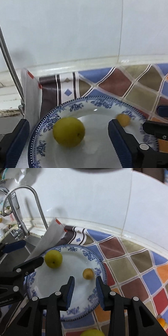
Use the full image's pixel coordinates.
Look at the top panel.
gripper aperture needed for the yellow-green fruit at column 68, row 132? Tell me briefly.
Around 5.0 cm across.
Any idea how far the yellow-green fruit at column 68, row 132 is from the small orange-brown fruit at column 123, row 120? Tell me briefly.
Approximately 10.0 cm.
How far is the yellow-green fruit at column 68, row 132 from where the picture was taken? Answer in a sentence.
The yellow-green fruit at column 68, row 132 sits about 17.9 cm away.
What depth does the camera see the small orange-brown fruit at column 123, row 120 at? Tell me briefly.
Somewhere near 20.8 cm.
